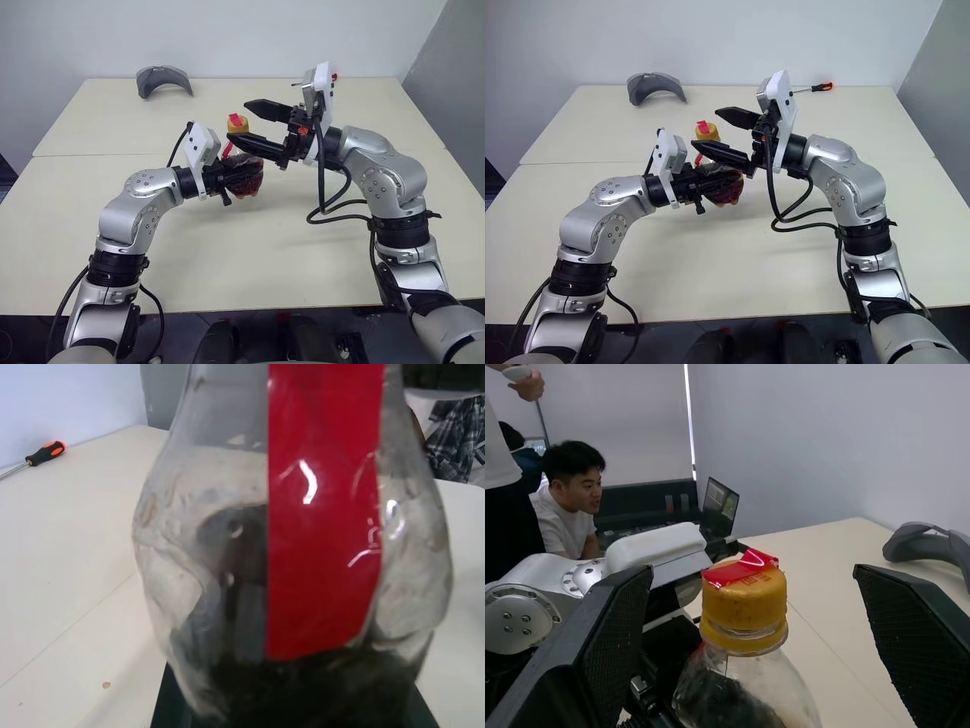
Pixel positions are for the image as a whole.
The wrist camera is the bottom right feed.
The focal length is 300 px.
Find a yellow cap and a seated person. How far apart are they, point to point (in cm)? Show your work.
Yellow cap: at (743, 605), depth ≈ 9.0 cm
Seated person: at (564, 509), depth ≈ 98.4 cm
Offset in the image plane ≈ 55.3 cm
Depth offset = 98.4 - 9.0 = 89.4 cm
Distance = sqrt(offset in the image plane^2 + depth offset^2) = sqrt(55.3^2 + 89.4^2) = 105.1 cm
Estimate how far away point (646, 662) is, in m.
0.155
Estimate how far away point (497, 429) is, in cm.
82.4
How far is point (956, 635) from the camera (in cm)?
6.1
